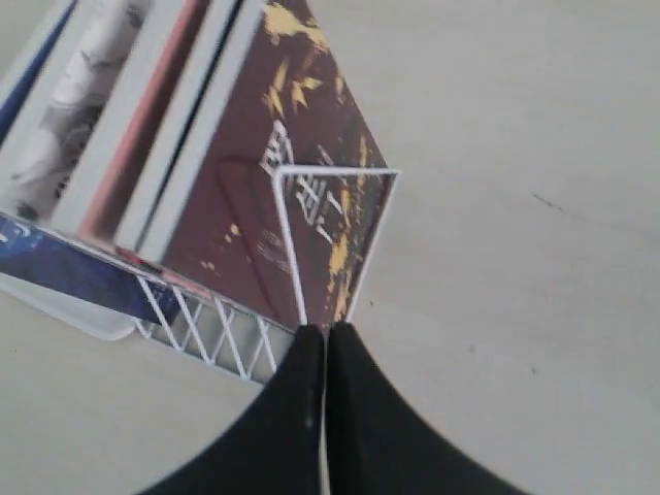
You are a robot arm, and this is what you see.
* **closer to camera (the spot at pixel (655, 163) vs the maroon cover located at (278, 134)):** the maroon cover located at (278, 134)
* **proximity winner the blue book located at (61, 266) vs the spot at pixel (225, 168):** the spot at pixel (225, 168)
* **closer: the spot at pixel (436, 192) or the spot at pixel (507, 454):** the spot at pixel (507, 454)
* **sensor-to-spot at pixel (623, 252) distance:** 34.7 cm
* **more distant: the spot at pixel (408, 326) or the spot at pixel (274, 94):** the spot at pixel (408, 326)
